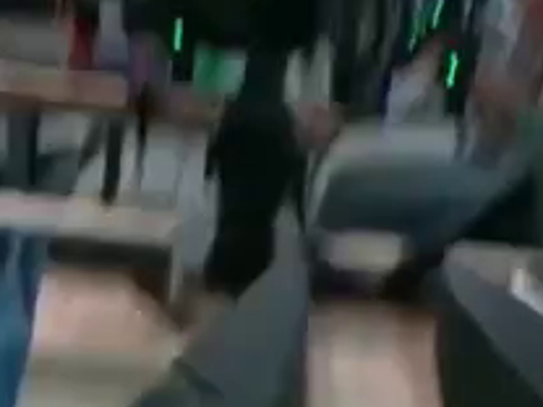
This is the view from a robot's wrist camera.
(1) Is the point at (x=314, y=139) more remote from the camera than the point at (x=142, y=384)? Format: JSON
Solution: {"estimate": true}
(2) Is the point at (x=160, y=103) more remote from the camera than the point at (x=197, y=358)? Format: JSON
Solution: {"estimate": true}
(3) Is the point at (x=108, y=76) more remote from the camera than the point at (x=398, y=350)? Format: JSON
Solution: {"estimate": true}
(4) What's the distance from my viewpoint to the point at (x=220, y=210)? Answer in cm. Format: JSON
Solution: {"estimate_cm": 75}
